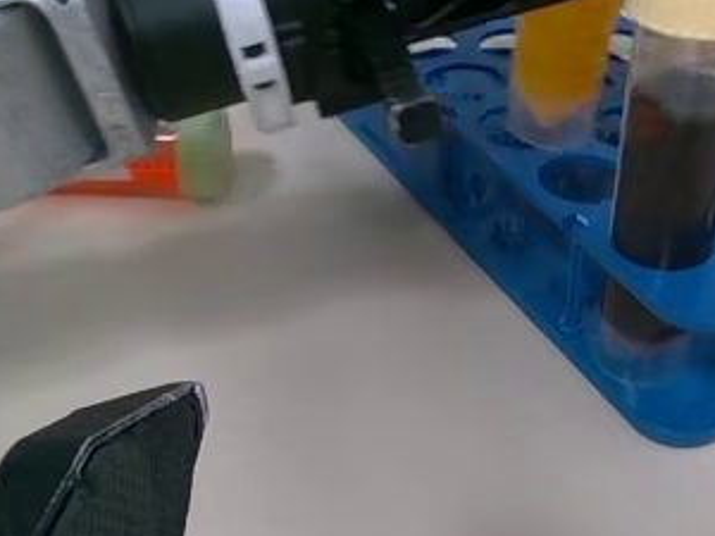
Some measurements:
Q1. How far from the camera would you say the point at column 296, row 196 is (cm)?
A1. 34.4 cm

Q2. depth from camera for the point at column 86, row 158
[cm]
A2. 23.5 cm

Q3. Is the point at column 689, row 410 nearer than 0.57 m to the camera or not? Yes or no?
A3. Yes

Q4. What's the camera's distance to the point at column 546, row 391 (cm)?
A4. 25.8 cm

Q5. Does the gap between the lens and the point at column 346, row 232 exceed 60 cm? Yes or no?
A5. No

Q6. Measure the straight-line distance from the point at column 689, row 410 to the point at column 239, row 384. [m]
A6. 0.122 m

